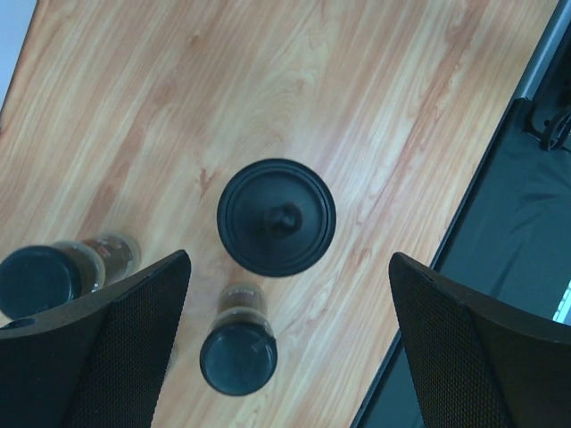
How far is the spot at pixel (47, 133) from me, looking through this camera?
Estimated at 26.4 cm.
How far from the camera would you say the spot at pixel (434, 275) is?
The depth is 11.6 cm.
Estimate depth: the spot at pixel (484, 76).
The camera is 30.3 cm from the spot at pixel (484, 76).
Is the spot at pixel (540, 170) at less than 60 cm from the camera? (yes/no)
yes
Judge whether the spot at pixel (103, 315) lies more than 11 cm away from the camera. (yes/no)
no
